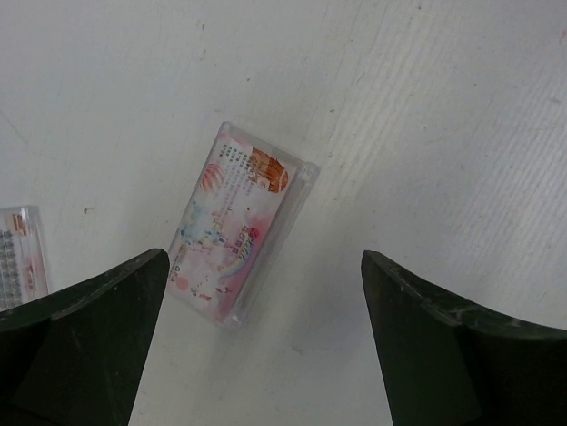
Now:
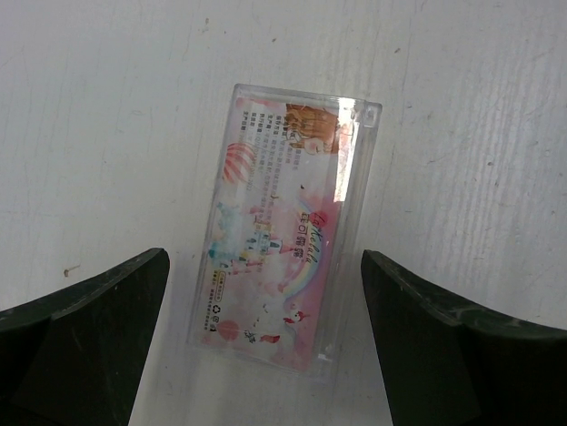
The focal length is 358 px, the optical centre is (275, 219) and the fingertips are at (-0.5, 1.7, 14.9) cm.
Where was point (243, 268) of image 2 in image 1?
[199, 249]
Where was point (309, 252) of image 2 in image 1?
[242, 252]
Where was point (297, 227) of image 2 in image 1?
[238, 233]
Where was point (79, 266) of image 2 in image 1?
[94, 208]
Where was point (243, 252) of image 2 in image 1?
[202, 238]
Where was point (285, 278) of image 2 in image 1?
[223, 264]
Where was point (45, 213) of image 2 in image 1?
[77, 166]
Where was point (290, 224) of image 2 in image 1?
[234, 230]
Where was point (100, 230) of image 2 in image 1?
[112, 190]
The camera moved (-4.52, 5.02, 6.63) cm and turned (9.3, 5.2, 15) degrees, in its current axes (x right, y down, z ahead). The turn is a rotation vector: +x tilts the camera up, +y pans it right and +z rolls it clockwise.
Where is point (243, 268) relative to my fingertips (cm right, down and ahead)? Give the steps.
Match in image 1: (199, 249)
Lens distortion: small
Without the rotation = (199, 249) rotated by (-9.3, -5.2, -15) degrees = (180, 334)
Disparity in y = 334 − 268 = 66 px
Pixels from centre = 334 − 219 = 115 px
Depth = (focal length × move down − pixels from centre × move ahead) / disparity = (358 × 5.02 − 115 × 6.63) / 66 = (1797.16 − 762.45) / 66 = 1034.71 / 66 = 15.7 cm
Right of the camera = (x − centre x) × depth / focal length = (243 − 275) × 15.7 / 358 = -1.4 cm
Down from the camera = (y − centre y) × depth / focal length = (268 − 219) × 15.7 / 358 = 2.1 cm
From the fingertips = (right, down, depth) − fingertips = (-1.4, 2.1, 15.7) − (-0.5, 1.7, 14.9) = (-0.9, 0.4, 0.8) cm
Between the fingers? yes
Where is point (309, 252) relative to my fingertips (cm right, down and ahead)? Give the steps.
Match in image 1: (242, 252)
Lens distortion: small
Without the rotation = (242, 252) rotated by (-9.3, -5.2, -15) degrees = (226, 324)
Disparity in x = 226 − 309 = -83 px
Pixels from centre = 226 − 275 = -49 px
Depth = (focal length × move right − pixels from centre × move ahead) / disparity = (358 × (-4.52) − (-49) × 6.63) / (-83) = (-1618.16 − (-324.87)) / (-83) = -1293.29 / (-83) = 15.6 cm
Right of the camera = (x − centre x) × depth / focal length = (309 − 275) × 15.6 / 358 = 1.5 cm
Down from the camera = (y − centre y) × depth / focal length = (252 − 219) × 15.6 / 358 = 1.4 cm
From the fingertips = (right, down, depth) − fingertips = (1.5, 1.4, 15.6) − (-0.5, 1.7, 14.9) = (2.0, -0.3, 0.7) cm
Between the fingers? maybe
